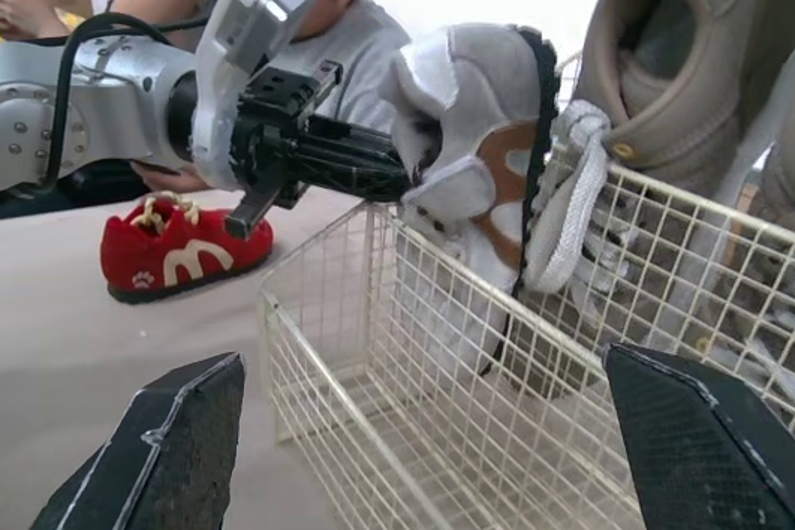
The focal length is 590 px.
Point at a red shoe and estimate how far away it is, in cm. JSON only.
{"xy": [172, 246], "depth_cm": 47.1}
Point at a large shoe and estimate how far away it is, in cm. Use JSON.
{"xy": [472, 89], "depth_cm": 21.8}
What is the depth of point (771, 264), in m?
0.202
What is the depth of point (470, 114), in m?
0.223
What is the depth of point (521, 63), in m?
0.218
